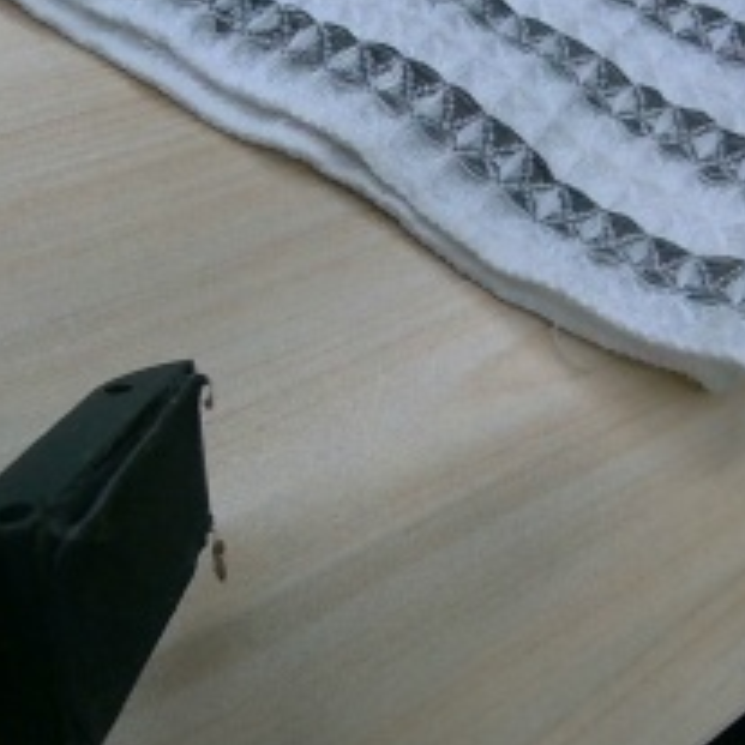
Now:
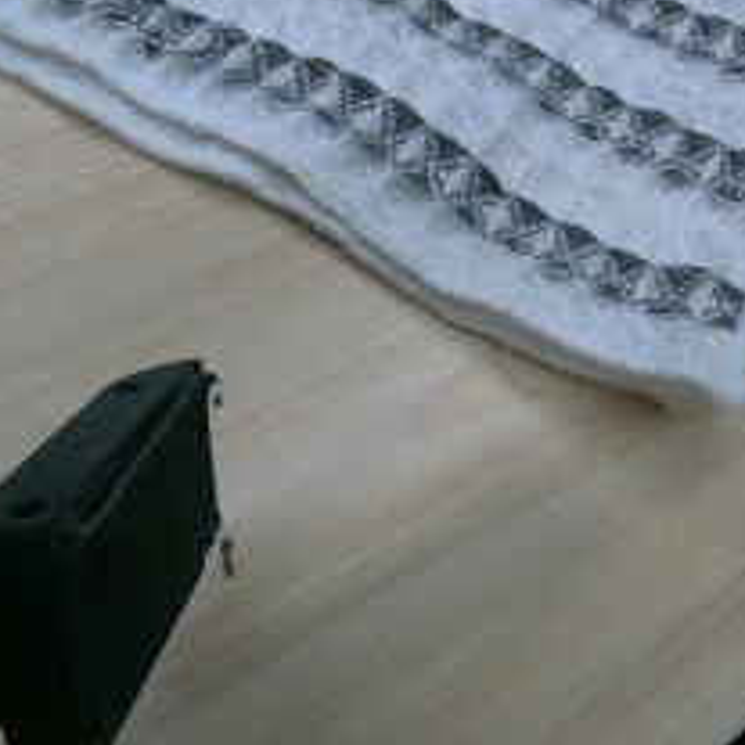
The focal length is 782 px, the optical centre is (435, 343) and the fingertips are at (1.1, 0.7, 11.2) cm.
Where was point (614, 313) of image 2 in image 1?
[657, 298]
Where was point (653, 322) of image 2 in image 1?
[694, 307]
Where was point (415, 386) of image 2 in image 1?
[469, 358]
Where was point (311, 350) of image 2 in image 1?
[371, 320]
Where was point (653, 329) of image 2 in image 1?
[694, 314]
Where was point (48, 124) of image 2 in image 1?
[121, 93]
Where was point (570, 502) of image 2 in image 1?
[612, 473]
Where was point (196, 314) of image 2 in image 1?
[261, 280]
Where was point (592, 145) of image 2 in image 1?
[637, 140]
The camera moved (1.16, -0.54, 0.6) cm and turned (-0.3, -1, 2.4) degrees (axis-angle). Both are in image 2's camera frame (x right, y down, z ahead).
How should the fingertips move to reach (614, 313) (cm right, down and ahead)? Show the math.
In image 1: (657, 298)
Lens distortion: small
With the camera's turn undone = (657, 298) rotated by (0.3, 1, -2.4) degrees = (670, 284)
Disparity in x = 670 − 614 = 56 px
Pixels from centre = 670 − 435 = 235 px
Depth = (focal length × move right − pixels from centre × move ahead) ÷ disparity = (782 × 1.16 − 235 × 0.6) ÷ 56 = (907.12 − 141) ÷ 56 = 766.12 ÷ 56 = 13.7 cm
Right of the camera = (x − centre x) × depth ÷ focal length = (614 − 435) × 13.7 ÷ 782 = 3.1 cm
Down from the camera = (y − centre y) × depth ÷ focal length = (313 − 343) × 13.7 ÷ 782 = -0.5 cm
From the fingertips = (right, down, depth) − fingertips = (3.1, -0.5, 13.7) − (1.1, 0.7, 11.2) = (2.0, -1.2, 2.5) cm
Between the fingers? no
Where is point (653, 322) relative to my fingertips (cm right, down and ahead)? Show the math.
In image 1: (694, 307)
Lens distortion: small
With the camera's turn undone = (694, 307) rotated by (0.3, 1, -2.4) degrees = (707, 292)
Disparity in x = 707 − 653 = 54 px
Pixels from centre = 707 − 435 = 272 px
Depth = (focal length × move right − pixels from centre × move ahead) ÷ disparity = (782 × 1.16 − 272 × 0.6) ÷ 54 = (907.12 − 163.2) ÷ 54 = 743.92 ÷ 54 = 13.8 cm
Right of the camera = (x − centre x) × depth ÷ focal length = (653 − 435) × 13.8 ÷ 782 = 3.8 cm
Down from the camera = (y − centre y) × depth ÷ focal length = (322 − 343) × 13.8 ÷ 782 = -0.4 cm
From the fingertips = (right, down, depth) − fingertips = (3.8, -0.4, 13.8) − (1.1, 0.7, 11.2) = (2.7, -1.1, 2.6) cm
Between the fingers? no
